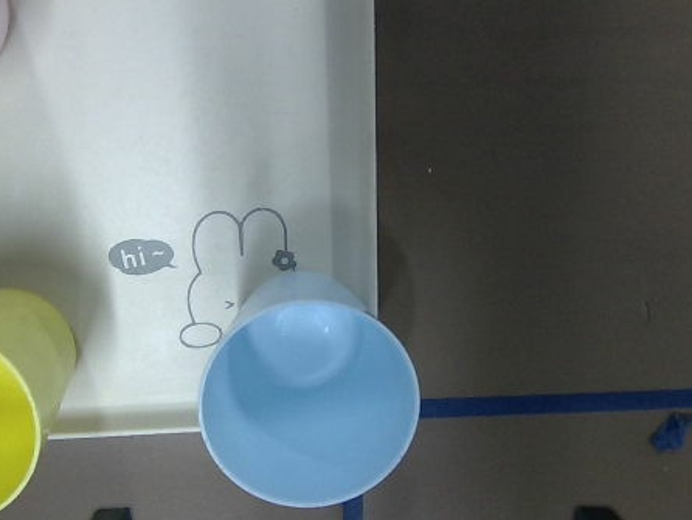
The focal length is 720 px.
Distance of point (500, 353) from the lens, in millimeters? 341 millimeters
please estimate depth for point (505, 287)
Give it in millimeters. 334 millimeters
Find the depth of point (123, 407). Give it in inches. 12.9 inches
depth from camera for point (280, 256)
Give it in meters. 0.318 meters
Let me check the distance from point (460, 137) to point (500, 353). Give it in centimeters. 10.3 centimeters
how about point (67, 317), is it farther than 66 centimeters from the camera no
